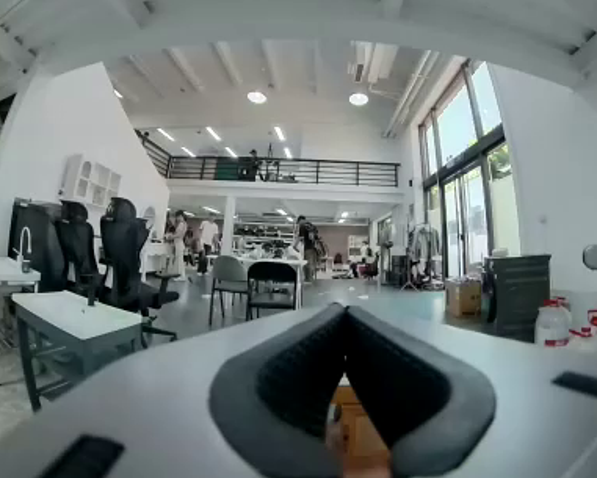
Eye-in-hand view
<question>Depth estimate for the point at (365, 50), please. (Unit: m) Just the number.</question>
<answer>3.8</answer>
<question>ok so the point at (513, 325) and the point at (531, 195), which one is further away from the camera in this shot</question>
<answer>point at (531, 195)</answer>
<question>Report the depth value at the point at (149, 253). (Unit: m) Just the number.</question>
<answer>4.5</answer>
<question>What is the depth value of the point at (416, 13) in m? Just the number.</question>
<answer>1.0</answer>
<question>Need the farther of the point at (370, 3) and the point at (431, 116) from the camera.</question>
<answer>point at (431, 116)</answer>
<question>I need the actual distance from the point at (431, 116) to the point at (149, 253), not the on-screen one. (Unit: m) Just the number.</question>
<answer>6.9</answer>
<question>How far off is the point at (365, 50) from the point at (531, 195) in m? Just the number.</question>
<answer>4.3</answer>
